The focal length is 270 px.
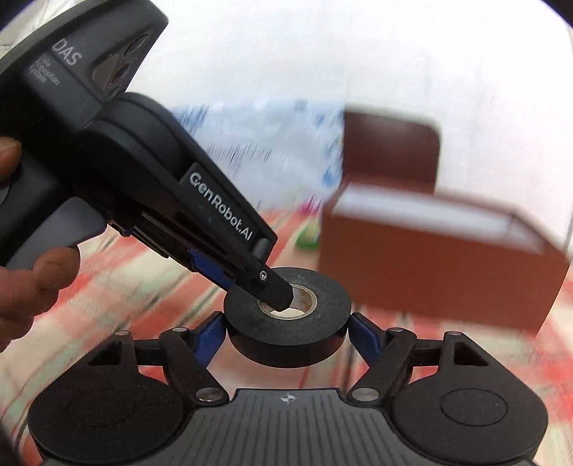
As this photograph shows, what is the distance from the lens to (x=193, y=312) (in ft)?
0.766

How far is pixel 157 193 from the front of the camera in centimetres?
6.2

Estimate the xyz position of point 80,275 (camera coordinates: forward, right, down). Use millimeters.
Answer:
(264, -281, 33)

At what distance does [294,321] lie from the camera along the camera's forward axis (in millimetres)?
111

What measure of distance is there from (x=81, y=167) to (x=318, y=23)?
0.615 metres

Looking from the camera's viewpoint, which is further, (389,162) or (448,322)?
(389,162)

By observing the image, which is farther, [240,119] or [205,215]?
[240,119]

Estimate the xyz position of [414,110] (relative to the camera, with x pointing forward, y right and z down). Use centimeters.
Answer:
(45.8, 25.6, -29.3)

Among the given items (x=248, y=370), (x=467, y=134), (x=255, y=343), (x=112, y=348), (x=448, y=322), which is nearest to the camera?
(x=112, y=348)

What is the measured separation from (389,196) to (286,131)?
277mm

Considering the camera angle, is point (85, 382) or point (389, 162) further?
point (389, 162)

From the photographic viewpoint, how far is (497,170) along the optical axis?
0.449m

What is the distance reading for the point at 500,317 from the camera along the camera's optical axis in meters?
0.200

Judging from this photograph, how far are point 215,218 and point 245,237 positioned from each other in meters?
0.014

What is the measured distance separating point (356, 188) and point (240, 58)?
1.438 feet

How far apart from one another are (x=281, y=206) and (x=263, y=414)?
0.536m

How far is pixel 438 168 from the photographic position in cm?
48.6

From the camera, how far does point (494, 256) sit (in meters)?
0.182

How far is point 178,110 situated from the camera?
1.820 ft

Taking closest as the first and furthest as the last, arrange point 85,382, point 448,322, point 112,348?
point 85,382 < point 112,348 < point 448,322

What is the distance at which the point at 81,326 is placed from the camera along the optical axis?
0.182 meters

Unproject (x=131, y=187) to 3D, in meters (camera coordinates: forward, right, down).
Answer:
(0.063, -0.045, -0.018)

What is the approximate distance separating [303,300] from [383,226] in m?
0.119
